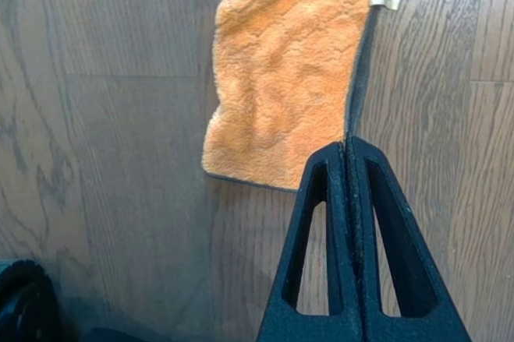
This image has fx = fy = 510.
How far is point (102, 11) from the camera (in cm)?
45.2
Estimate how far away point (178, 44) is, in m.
0.461
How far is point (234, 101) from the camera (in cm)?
46.2
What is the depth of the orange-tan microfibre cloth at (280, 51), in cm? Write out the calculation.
Physical size ≈ 14.1 cm
Endpoints: (214, 39), (367, 69)
Apparent size = √((367 - 214)² + (69 - 39)²) = 156 px
Distance from the camera = focal length × physical size / apparent size = 510 × 14.1 / 156 = 46.1 cm
